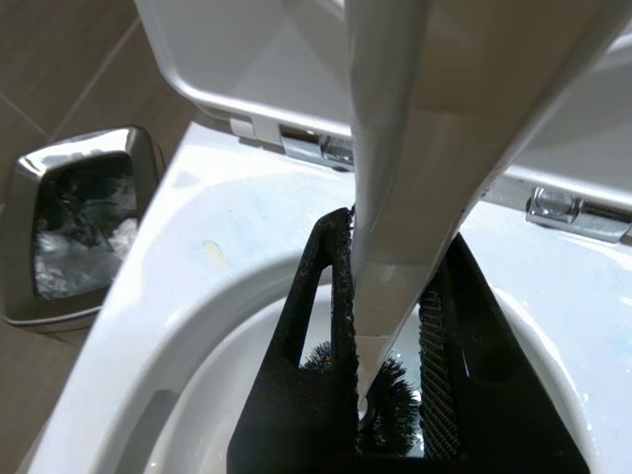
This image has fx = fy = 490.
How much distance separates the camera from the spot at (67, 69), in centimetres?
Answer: 61.0 centimetres from the camera.
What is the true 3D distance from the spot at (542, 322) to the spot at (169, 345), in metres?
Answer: 0.236 metres or so.
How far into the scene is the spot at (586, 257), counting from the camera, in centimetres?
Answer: About 29.2 centimetres from the camera.
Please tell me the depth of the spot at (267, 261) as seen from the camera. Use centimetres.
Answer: About 33.2 centimetres.
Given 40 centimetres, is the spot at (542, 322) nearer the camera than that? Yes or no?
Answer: Yes
